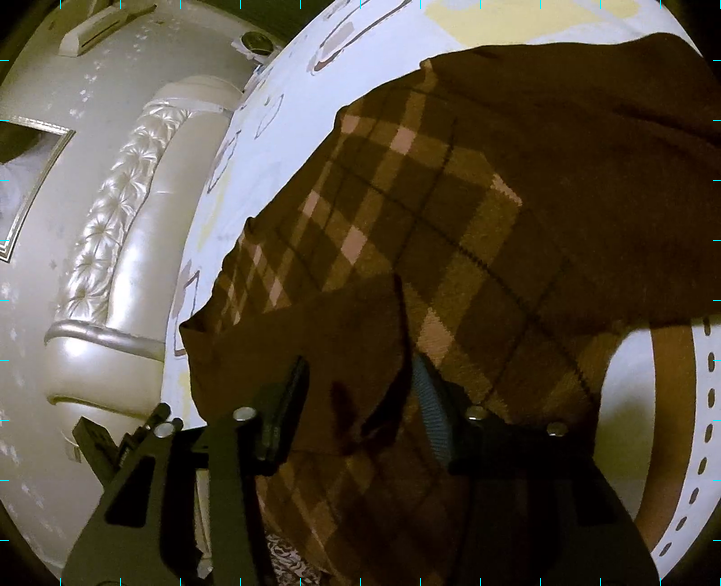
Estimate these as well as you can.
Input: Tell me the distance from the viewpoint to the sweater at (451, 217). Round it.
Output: 11 cm
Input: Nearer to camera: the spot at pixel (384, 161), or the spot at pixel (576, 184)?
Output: the spot at pixel (576, 184)
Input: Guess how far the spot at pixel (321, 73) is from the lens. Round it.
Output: 33 cm
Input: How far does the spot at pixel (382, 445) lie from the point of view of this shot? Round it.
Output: 11 cm
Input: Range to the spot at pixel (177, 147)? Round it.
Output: 98 cm
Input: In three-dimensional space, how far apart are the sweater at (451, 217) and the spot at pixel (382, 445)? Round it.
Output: 11 cm
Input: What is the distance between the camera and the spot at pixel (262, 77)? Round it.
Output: 103 cm
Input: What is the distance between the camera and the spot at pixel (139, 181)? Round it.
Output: 86 cm
